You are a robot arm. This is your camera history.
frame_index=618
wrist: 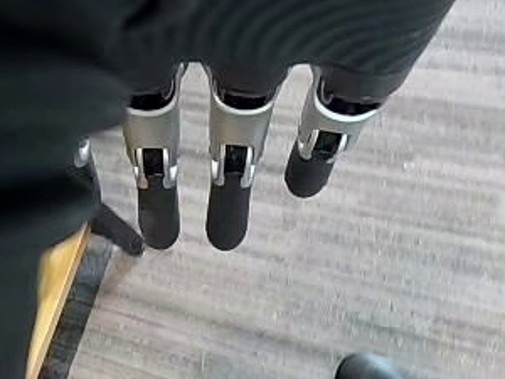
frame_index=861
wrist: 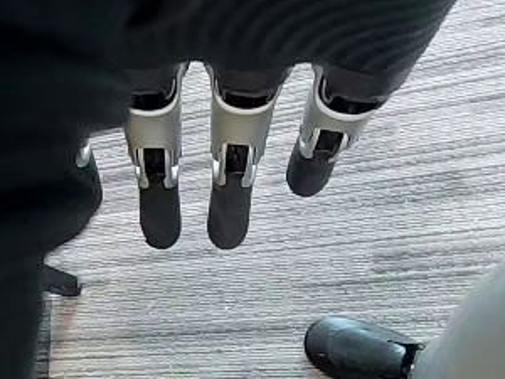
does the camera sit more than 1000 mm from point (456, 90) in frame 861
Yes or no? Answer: no
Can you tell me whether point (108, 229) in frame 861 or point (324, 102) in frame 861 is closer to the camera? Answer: point (324, 102) in frame 861
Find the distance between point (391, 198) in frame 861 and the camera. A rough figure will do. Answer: 567 mm
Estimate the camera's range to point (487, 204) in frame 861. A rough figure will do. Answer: 546 mm
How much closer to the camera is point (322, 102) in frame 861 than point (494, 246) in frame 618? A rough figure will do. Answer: 441 mm
